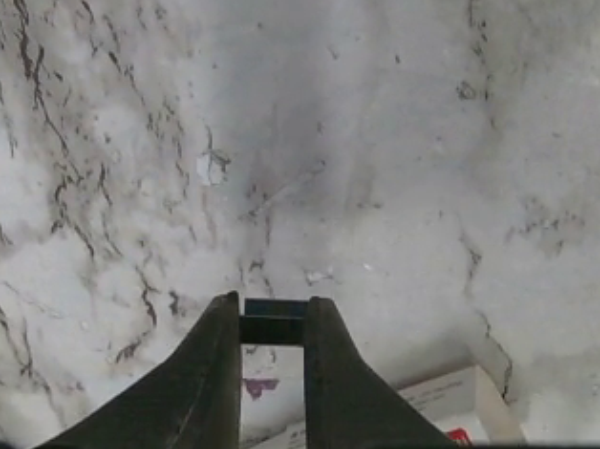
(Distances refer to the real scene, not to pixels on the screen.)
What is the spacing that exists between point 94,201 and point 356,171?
6.1 centimetres

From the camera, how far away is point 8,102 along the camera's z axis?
16.3cm

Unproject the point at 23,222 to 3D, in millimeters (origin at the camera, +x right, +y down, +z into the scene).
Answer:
(-65, 0, 178)

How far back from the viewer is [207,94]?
0.515ft

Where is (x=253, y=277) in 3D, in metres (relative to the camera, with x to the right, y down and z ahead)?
(-0.011, 0.013, 0.178)

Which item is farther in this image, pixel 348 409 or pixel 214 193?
pixel 214 193

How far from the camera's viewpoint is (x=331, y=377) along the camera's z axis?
100 mm

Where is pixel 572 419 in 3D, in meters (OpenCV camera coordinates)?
(0.069, 0.049, 0.188)

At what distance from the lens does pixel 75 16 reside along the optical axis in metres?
0.152

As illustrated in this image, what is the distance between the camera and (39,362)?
0.200 meters

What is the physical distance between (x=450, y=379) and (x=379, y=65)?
0.251ft

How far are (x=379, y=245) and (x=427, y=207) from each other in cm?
1.4

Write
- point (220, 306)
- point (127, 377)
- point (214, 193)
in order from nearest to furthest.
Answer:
point (220, 306), point (214, 193), point (127, 377)

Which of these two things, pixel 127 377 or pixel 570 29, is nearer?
pixel 570 29

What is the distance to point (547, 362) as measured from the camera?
180 mm

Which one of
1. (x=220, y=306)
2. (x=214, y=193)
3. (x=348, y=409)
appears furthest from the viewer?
(x=214, y=193)

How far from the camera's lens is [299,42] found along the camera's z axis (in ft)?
0.490

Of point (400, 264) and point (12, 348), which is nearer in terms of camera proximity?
point (400, 264)

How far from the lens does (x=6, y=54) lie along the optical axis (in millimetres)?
158

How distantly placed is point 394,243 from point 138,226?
59mm

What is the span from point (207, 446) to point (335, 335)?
0.038 metres

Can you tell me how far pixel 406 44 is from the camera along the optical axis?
147mm

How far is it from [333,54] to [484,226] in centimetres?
5.0
